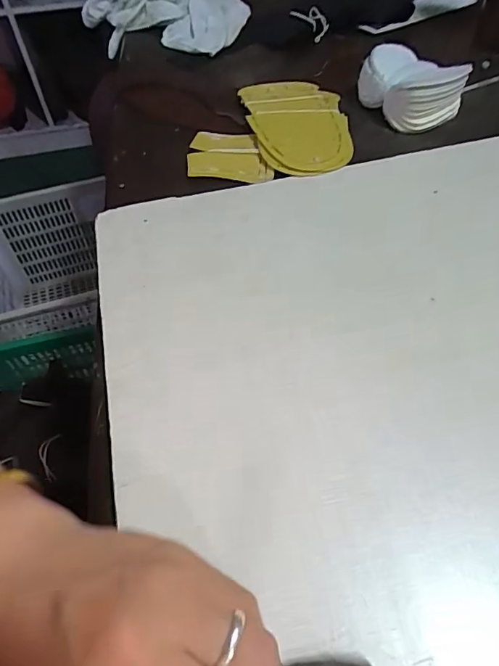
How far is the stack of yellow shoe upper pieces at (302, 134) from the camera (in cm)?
48.3
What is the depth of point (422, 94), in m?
0.481
